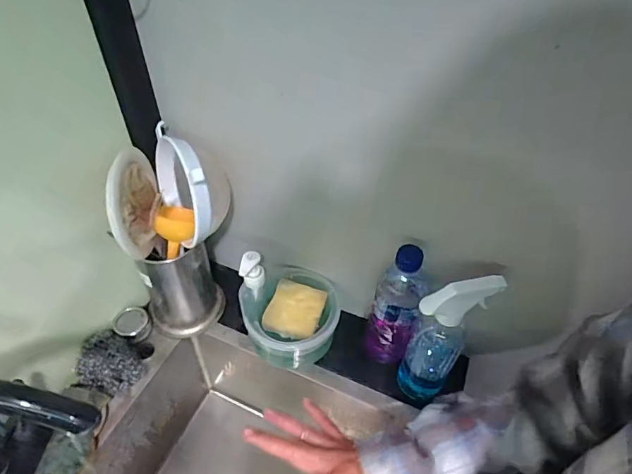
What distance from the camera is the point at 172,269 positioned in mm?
616

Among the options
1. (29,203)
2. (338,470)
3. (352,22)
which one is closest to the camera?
(352,22)

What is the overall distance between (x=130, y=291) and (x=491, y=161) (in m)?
0.57

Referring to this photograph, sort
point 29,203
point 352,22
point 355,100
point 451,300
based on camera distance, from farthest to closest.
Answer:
point 29,203, point 451,300, point 355,100, point 352,22

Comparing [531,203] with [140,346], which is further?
[140,346]

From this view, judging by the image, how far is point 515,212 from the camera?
0.48 metres

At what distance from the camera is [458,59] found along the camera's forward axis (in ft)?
1.03

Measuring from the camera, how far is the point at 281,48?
36.7cm

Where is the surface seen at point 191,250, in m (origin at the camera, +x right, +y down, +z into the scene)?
(-0.171, 0.018, 0.587)

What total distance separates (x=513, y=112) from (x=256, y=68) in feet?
0.80

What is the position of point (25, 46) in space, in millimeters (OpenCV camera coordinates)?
(-328, -214, 481)

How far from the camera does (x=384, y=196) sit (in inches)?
20.08

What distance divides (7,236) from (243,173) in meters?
0.37

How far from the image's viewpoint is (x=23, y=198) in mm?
609

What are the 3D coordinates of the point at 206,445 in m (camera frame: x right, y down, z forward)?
(-0.195, 0.371, 0.761)

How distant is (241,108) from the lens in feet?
1.57

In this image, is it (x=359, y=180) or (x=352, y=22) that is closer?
(x=352, y=22)

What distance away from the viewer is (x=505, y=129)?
40.6 centimetres

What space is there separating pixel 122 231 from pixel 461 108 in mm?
401

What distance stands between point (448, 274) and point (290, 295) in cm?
23.1

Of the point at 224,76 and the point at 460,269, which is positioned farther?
the point at 460,269

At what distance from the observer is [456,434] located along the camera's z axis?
16.94 inches

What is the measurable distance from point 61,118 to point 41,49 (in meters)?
0.09
